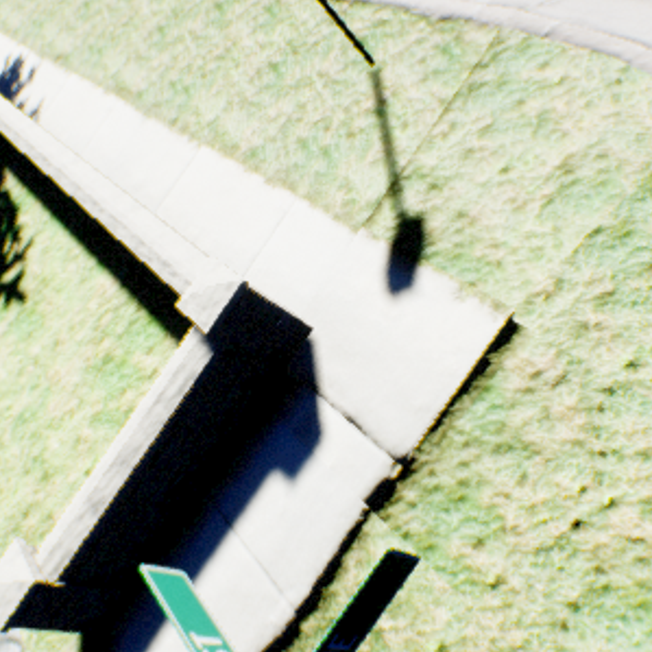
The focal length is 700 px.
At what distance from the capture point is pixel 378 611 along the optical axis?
1.90 metres

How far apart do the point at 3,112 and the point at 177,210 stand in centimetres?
358

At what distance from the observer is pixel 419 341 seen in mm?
4748

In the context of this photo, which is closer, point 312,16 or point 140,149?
point 312,16

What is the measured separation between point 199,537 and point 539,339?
2.86m

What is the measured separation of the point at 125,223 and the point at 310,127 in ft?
6.14

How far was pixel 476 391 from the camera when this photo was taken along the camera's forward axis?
437 centimetres

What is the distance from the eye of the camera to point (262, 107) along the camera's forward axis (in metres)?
6.85

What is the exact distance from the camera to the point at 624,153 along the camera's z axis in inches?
173

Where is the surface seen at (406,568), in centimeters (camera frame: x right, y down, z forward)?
(21, 64, 189)

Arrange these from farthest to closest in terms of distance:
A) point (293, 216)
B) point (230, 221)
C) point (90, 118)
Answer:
point (90, 118) > point (230, 221) > point (293, 216)

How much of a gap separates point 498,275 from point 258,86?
3.71 metres

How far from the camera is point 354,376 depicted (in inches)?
195

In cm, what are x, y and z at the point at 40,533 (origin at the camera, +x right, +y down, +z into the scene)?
(-267, 193, 650)

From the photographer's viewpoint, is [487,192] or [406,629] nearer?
[406,629]

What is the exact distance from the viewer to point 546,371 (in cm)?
416

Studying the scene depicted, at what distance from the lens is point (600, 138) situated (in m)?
4.53

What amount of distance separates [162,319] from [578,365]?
158 inches

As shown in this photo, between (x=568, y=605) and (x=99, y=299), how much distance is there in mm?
5561

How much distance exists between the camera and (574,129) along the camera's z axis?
15.3 feet

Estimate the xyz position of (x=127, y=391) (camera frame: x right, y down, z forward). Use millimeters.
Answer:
(-1874, 608, 6551)

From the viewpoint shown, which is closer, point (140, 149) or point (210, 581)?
point (210, 581)

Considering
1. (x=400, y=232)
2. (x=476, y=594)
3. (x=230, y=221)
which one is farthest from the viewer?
(x=230, y=221)
